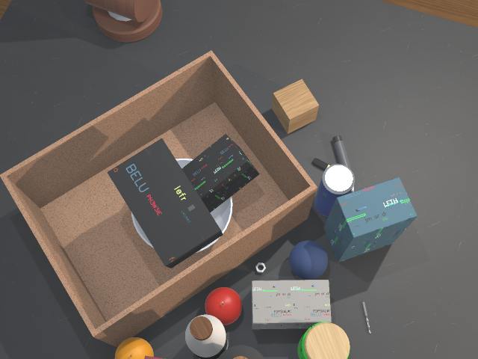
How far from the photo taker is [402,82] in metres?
1.19

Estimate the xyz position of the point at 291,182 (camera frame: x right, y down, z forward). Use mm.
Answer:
(89, 6, 1021)

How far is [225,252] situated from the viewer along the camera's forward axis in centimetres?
92.5

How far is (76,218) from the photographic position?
1.10 metres

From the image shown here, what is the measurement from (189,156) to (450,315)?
1.782ft

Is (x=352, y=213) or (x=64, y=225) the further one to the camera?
(x=64, y=225)

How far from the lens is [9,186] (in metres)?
0.94

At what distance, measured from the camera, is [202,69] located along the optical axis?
104.5 centimetres

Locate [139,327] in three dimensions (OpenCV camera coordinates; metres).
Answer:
(-0.164, 0.243, 0.993)

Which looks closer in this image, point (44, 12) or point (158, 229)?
point (158, 229)

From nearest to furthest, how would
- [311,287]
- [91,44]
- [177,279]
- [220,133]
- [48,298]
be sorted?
1. [177,279]
2. [311,287]
3. [48,298]
4. [220,133]
5. [91,44]

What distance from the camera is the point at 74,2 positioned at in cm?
126.6

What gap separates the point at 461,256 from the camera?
3.503ft

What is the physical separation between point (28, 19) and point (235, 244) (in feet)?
2.28

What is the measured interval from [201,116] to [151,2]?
25.0cm

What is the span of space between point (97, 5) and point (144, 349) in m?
0.65

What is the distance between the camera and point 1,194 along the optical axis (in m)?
1.12
